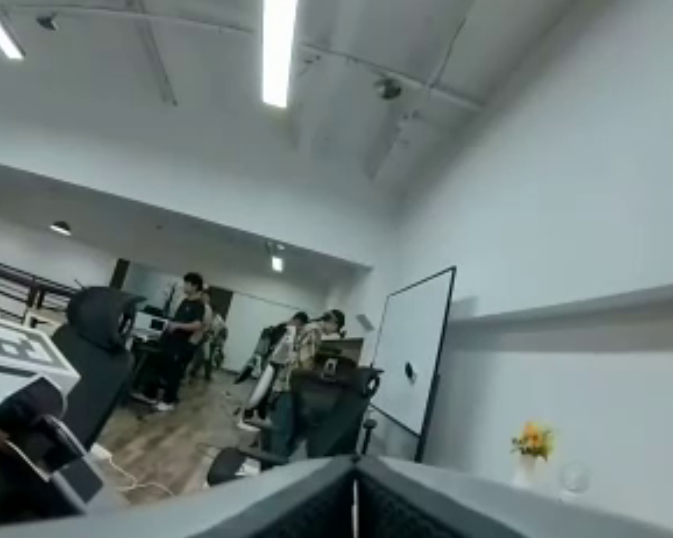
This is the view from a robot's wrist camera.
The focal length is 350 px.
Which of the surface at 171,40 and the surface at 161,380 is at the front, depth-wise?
The surface at 171,40.
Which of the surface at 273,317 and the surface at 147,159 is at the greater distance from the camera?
The surface at 273,317.
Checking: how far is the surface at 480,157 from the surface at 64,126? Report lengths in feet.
14.7 feet.
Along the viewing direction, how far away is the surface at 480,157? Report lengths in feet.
7.1 feet.
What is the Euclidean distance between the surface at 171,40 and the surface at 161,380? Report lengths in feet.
11.7 feet.
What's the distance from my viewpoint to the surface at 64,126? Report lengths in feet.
11.4 feet.
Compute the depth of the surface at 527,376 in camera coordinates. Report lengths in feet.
4.6 feet.
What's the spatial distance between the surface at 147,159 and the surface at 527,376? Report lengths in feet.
13.2 feet.
